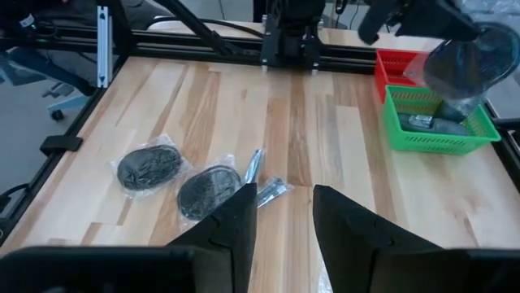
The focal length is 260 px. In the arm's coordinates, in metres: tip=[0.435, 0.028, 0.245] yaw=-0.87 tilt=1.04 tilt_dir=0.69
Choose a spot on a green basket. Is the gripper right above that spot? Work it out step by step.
Green basket: pixel (439, 123)
Spot straight below the gripper: below the image
Offset right in the image ≈ 0.290 m
Offset up in the image ≈ 0.252 m
Image right, in the arm's axes = (cos(yaw), sin(yaw)) = (cos(-0.87), sin(-0.87)) = (0.645, -0.764)
Image up, in the arm's axes = (-sin(yaw), cos(yaw)) = (0.764, 0.645)
Move = offset right × image right + offset up × image up = 0.290 × (0.645, -0.764) + 0.252 × (0.764, 0.645) = (0.380, -0.059) m
New position = tip + move = (0.435, 0.028) + (0.380, -0.059) = (0.815, -0.031) m
Length of the move = √(0.380² + (-0.059)²) = 0.385 m
Lined up (within 0.02 m)? 0.385 ≥ 0.02, so no
